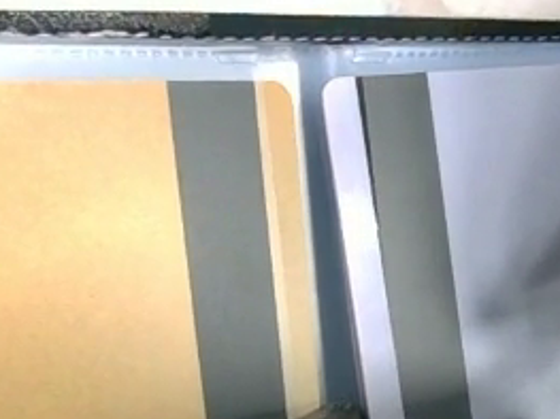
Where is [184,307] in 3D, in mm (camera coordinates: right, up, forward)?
(-13, -14, 141)

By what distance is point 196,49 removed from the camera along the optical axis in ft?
0.47

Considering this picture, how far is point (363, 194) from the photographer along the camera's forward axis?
5.87 inches

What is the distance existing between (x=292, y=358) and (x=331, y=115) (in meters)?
0.04

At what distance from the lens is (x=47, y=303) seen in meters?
0.14

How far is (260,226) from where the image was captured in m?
0.14

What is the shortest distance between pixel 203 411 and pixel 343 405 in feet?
0.07

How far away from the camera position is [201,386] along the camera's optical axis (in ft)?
0.46

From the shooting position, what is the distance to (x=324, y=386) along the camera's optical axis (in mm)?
148

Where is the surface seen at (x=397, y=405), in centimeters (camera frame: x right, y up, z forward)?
(1.9, -3.2, 15.0)

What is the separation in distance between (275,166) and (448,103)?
31 millimetres

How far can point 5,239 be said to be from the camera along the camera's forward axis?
0.13 meters

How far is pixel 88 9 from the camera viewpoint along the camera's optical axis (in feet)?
0.46

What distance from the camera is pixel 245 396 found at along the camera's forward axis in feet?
0.47

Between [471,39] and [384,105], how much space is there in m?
0.02

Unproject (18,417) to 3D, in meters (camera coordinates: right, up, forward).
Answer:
(-0.034, -0.028, 0.134)
